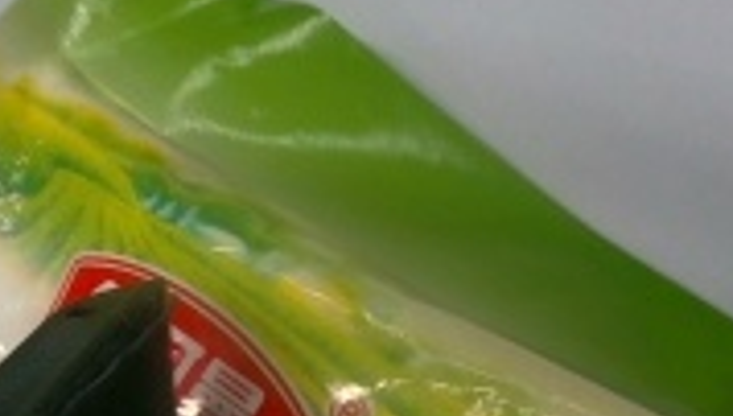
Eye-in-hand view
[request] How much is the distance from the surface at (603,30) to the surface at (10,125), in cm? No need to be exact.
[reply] about 9 centimetres
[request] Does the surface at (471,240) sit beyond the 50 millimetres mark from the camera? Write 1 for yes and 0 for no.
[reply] 1
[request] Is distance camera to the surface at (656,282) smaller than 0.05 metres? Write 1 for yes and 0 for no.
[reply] 0
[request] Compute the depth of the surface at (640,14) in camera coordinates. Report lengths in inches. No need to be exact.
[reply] about 6 inches
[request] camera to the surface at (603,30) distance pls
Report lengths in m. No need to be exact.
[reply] about 0.15 metres
